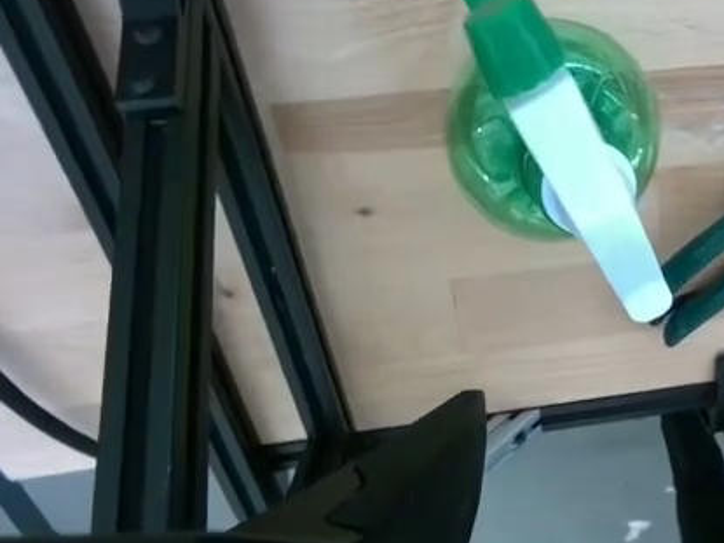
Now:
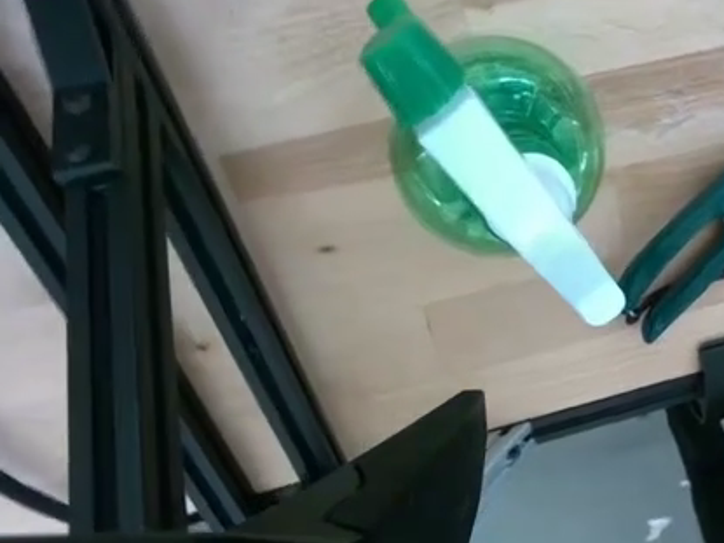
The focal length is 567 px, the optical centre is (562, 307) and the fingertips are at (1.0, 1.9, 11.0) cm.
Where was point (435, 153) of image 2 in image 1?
[521, 129]
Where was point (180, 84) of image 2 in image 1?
[243, 29]
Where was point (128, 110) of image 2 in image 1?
[194, 48]
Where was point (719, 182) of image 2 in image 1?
out of view
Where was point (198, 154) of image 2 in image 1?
[251, 101]
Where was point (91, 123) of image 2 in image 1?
[159, 55]
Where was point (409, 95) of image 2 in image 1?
[508, 67]
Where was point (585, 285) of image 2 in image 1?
[636, 278]
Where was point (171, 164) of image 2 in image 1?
[226, 108]
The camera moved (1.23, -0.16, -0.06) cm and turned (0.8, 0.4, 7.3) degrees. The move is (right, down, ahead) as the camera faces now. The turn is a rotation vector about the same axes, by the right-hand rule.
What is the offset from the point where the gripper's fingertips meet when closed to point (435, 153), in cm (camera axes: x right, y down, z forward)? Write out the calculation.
Same point in image 1: (521, 129)
Lens distortion: small
Without the rotation = (521, 129) rotated by (-0.8, -0.4, -7.3) degrees = (495, 144)
Shift in x = 495 − 435 = 60 px
Pixels from centre = 495 − 562 = -67 px
Depth = (focal length × move right − pixels from centre × move ahead) ÷ shift = (567 × 1.23 − (-67) × (-0.06)) ÷ 60 = (697.41 − 4.02) ÷ 60 = 693.39 ÷ 60 = 11.6 cm
Right of the camera = (x − centre x) × depth ÷ focal length = (435 − 562) × 11.6 ÷ 567 = -2.6 cm
Down from the camera = (y − centre y) × depth ÷ focal length = (153 − 307) × 11.6 ÷ 567 = -3.2 cm
Offset = (right, down, depth) − fingertips = (-2.6, -3.2, 11.6) − (1.0, 1.9, 11.0) = (-3.6, -5.1, 0.6) cm
Is that point where the fingertips would close? no
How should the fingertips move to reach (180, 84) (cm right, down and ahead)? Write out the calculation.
Same point in image 1: (243, 29)
Lens distortion: small
Without the rotation = (243, 29) rotated by (-0.8, -0.4, -7.3) degrees = (208, 80)
Shift in x = 208 − 180 = 28 px
Pixels from centre = 208 − 562 = -354 px
Depth = (focal length × move right − pixels from centre × move ahead) ÷ shift = (567 × 1.23 − (-354) × (-0.06)) ÷ 28 = (697.41 − 21.24) ÷ 28 = 676.17 ÷ 28 = 24.1 cm
Right of the camera ≈ -16.5 cm
Down from the camera ≈ -9.6 cm
Offset = (right, down, depth) − fingertips = (-16.5, -9.6, 24.1) − (1.0, 1.9, 11.0) = (-17.5, -11.5, 13.1) cm
Is that point where the fingertips would close? no
